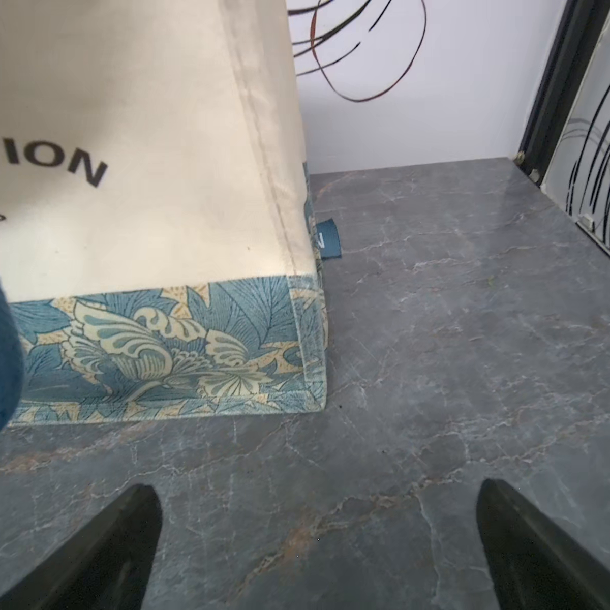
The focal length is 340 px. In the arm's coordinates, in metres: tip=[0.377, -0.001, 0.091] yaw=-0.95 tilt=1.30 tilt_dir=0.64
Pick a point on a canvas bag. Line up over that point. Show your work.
Canvas bag: pixel (105, 123)
Going straight down, the gripper lands at: (332, 576)
Offset right in the picture ~ -0.068 m
Offset up in the picture ~ 0.085 m
Picture right, in the arm's axes = (cos(yaw), sin(yaw)) = (cos(-0.95), sin(-0.95)) = (0.582, -0.813)
Picture up, in the arm's axes = (-sin(yaw), cos(yaw)) = (0.813, 0.582)
Move = offset right * picture right + offset up * picture up = -0.068 * (0.582, -0.813) + 0.085 * (0.813, 0.582) = (0.030, 0.105) m
New position = tip + move = (0.377, -0.001) + (0.030, 0.105) = (0.407, 0.104) m
Length of the move = sqrt(0.030**2 + 0.105**2) = 0.109 m
Already lined up (within 0.02 m)? 0.109 >= 0.02, so no
